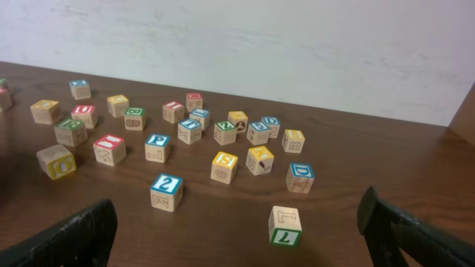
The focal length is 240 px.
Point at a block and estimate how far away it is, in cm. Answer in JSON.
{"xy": [167, 186], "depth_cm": 28.3}
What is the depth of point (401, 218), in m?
0.074
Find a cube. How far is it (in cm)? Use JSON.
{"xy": [284, 218], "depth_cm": 26.7}
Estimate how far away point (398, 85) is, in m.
0.594
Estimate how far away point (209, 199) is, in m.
0.315
